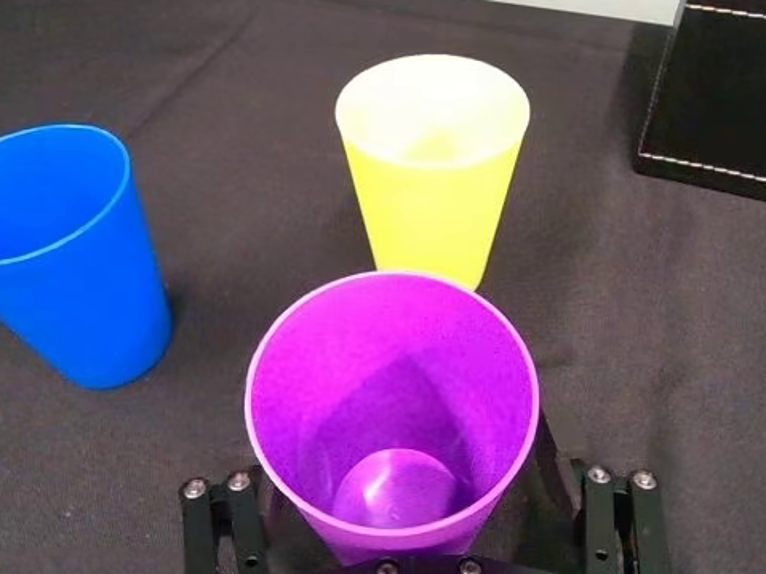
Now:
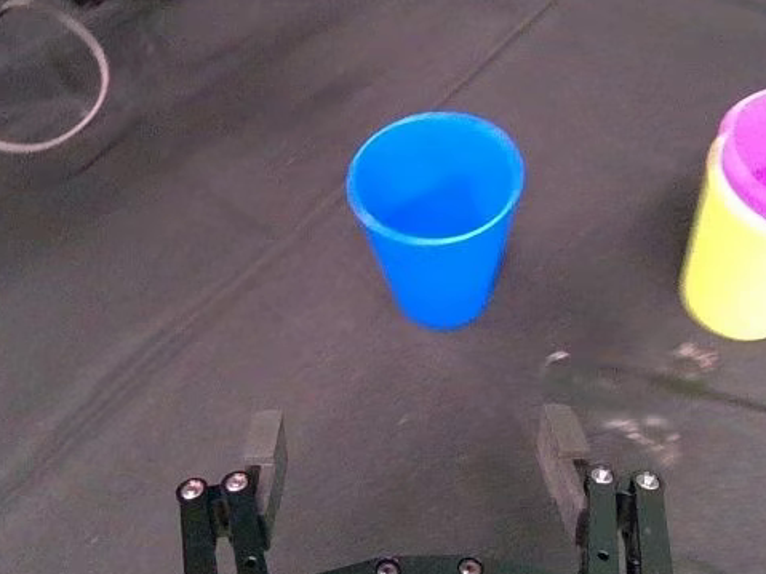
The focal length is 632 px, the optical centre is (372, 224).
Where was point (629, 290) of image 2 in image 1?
hidden
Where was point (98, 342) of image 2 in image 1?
out of view
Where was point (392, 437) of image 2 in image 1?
[55, 539]
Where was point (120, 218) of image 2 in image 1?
out of view
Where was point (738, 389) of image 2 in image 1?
hidden
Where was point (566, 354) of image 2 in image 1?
hidden
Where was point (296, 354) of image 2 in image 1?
out of view
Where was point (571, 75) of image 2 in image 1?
[250, 100]
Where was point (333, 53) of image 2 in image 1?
out of view
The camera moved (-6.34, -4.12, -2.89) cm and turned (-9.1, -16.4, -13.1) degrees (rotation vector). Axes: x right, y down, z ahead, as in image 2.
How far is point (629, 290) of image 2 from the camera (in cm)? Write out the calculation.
Match in image 1: hidden, so can't triangulate
Depth by eye ≈ 28.8 cm
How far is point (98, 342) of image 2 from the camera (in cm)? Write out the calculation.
Match in image 1: out of view, so can't triangulate
Depth by eye ≈ 30.8 cm
